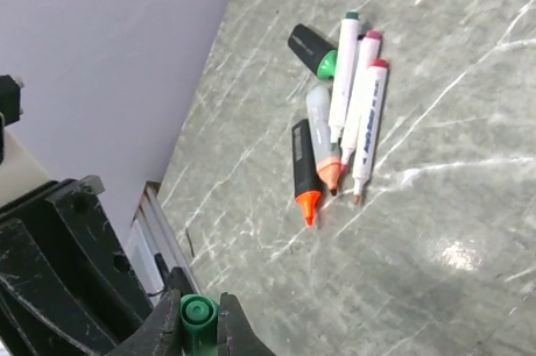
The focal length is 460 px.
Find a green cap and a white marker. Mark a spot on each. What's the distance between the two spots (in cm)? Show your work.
Green cap: at (199, 311), depth: about 13.3 cm
White marker: at (375, 82), depth: about 35.1 cm
Offset across the image: about 19.4 cm
Depth offset = 35.1 - 13.3 = 21.8 cm
Straight-line distance = sqrt(offset across the image^2 + depth offset^2) = sqrt(19.4^2 + 21.8^2) = 29.2 cm
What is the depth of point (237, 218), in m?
0.52
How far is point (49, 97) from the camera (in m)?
0.62
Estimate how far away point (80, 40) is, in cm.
58.7
